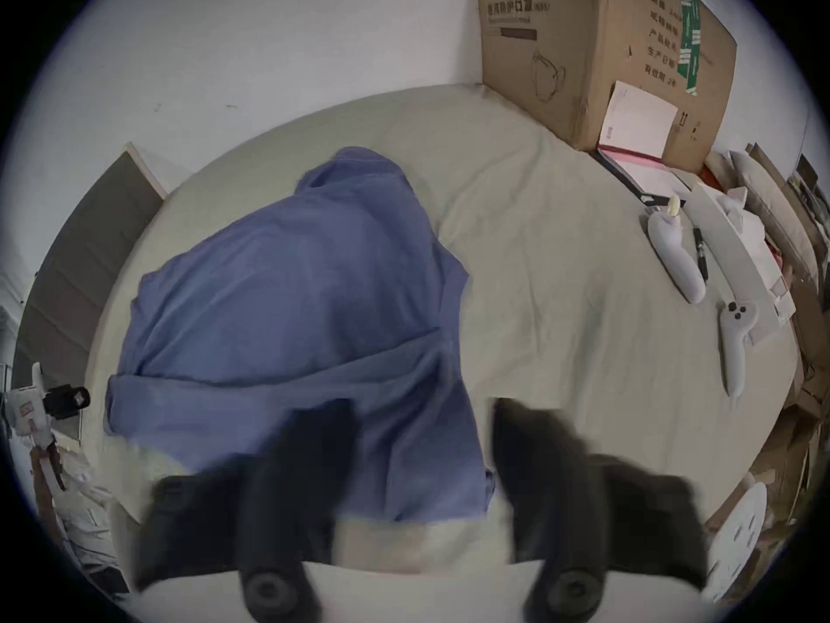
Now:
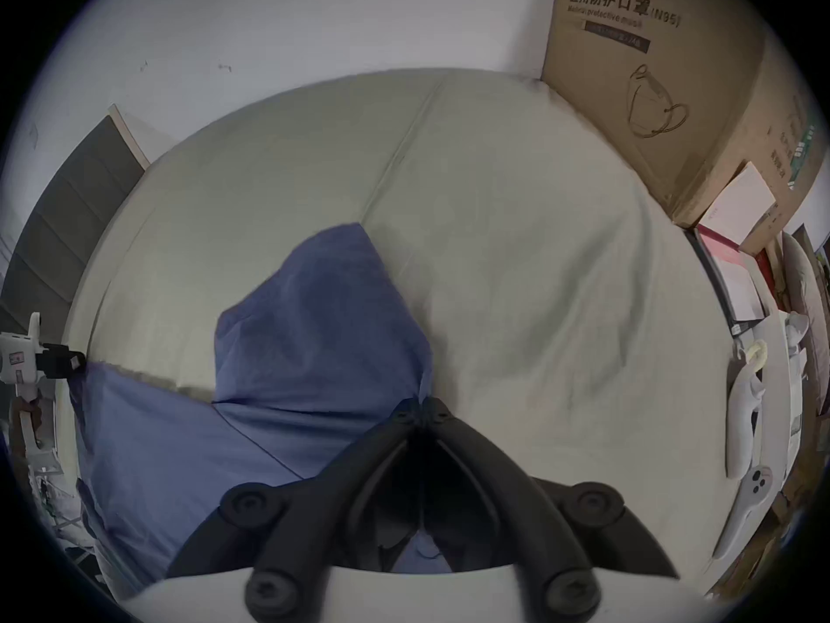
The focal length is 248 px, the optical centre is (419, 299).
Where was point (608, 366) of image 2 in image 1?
[503, 206]
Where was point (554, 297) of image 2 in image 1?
[464, 184]
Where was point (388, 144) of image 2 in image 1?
[370, 142]
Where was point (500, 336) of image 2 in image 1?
[433, 200]
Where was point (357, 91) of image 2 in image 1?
[344, 116]
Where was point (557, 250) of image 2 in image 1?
[467, 168]
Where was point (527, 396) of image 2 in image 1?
[450, 219]
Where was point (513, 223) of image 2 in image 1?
[441, 162]
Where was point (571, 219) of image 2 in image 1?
[480, 155]
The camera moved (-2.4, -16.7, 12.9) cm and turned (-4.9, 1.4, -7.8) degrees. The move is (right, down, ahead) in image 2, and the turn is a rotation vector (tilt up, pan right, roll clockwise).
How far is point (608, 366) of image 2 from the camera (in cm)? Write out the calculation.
In image 1: (503, 206)
Lens distortion: too large to triangulate
Depth ≈ 13.8 cm
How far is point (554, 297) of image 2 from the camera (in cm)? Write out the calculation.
In image 1: (464, 184)
Lens distortion: too large to triangulate
Depth ≈ 16.3 cm
